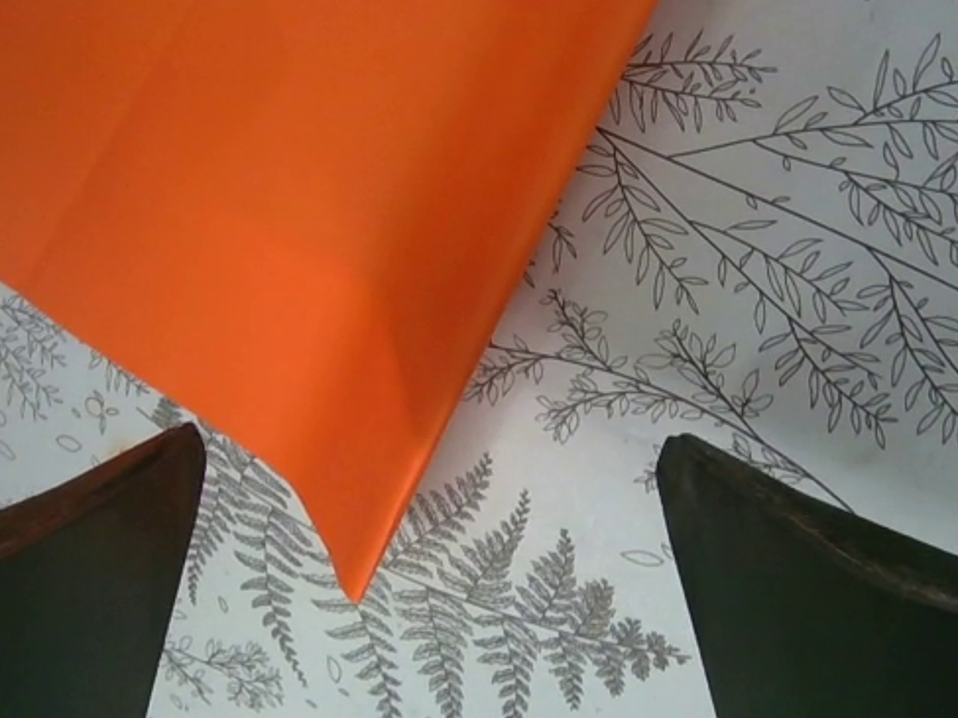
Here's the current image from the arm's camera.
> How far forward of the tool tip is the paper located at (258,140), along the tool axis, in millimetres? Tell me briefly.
84 mm along the approach axis.
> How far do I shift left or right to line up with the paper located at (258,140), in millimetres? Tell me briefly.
For the paper located at (258,140): 44 mm left.
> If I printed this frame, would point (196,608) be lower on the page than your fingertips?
Yes.
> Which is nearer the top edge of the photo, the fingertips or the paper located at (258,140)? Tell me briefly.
The paper located at (258,140) is nearer the top of the photo than the fingertips.
